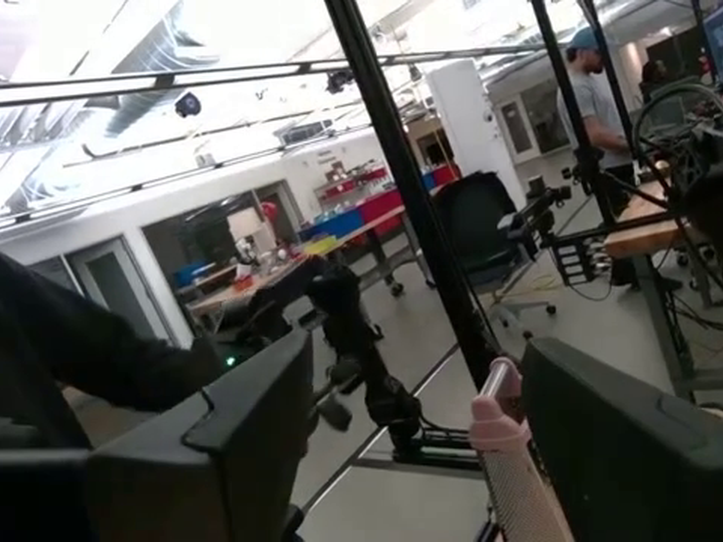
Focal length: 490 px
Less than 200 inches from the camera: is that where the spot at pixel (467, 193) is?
yes
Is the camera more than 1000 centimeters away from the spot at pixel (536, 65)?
no
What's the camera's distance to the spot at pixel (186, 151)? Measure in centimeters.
486.7 centimeters
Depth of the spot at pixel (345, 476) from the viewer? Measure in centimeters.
270.5 centimeters
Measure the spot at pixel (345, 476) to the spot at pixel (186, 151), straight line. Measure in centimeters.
357.2 centimeters
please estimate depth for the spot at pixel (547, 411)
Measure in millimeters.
91 millimeters
